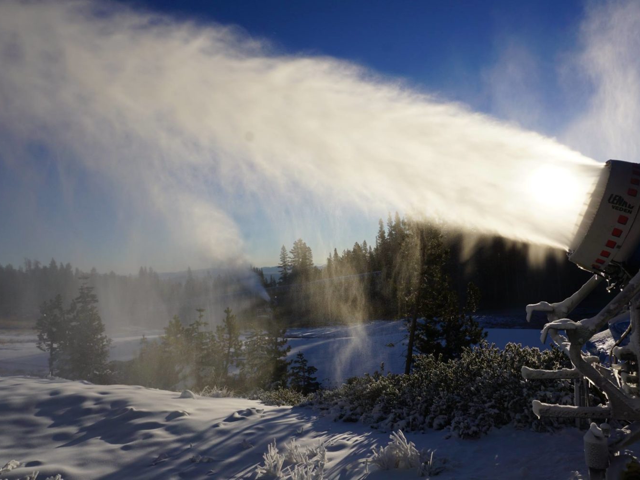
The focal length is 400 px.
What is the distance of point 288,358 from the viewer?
40413mm

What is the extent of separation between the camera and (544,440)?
4.88 m

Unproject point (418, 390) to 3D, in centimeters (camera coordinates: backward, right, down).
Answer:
(-745, 188, 286)

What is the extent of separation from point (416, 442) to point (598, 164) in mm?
4255

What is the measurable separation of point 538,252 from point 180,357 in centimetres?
4120

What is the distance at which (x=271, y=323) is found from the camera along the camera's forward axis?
30.6 meters

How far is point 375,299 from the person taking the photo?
58.4 metres

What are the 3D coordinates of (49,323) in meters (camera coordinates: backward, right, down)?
(-40.61, -27.14, 8.41)

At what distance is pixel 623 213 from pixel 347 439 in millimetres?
4819

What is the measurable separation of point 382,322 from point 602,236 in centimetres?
4743

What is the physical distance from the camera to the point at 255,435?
236 inches

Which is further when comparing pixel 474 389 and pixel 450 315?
pixel 450 315

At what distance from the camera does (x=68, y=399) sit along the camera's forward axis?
276 inches

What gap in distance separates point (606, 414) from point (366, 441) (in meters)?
3.44

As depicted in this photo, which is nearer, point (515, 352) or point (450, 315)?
point (515, 352)

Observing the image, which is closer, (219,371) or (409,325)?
(409,325)

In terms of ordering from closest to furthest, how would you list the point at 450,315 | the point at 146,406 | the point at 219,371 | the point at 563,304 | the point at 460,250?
the point at 563,304, the point at 146,406, the point at 450,315, the point at 219,371, the point at 460,250

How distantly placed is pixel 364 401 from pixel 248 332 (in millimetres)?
54664

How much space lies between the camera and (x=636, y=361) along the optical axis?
3314 mm

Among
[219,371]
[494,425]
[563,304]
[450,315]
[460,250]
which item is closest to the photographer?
[563,304]

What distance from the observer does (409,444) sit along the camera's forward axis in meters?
4.62

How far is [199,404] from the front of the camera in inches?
304

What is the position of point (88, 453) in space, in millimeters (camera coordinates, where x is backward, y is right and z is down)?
(-5089, -2921, 2699)
